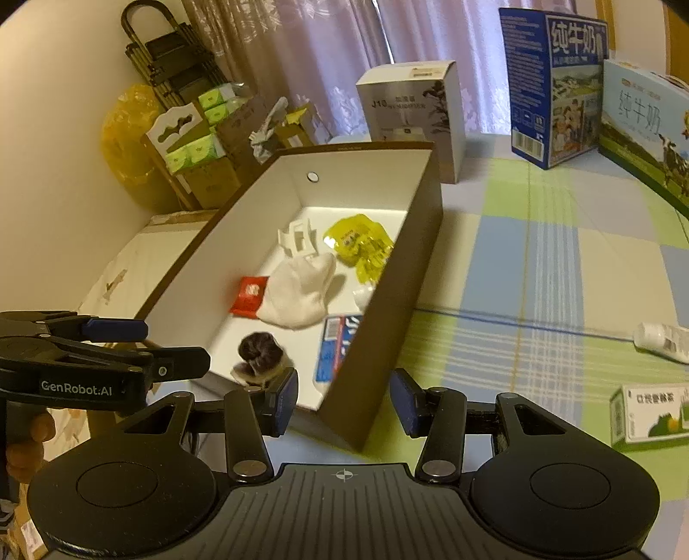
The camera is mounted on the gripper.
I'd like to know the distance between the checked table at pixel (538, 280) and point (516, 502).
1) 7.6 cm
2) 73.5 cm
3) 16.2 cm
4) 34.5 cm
4
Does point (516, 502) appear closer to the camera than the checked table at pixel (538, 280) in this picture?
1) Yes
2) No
1
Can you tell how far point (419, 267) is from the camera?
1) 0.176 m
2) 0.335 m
2
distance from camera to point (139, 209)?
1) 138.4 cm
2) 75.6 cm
1
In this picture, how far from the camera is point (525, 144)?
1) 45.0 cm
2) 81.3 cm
1
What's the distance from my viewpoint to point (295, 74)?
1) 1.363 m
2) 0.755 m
1
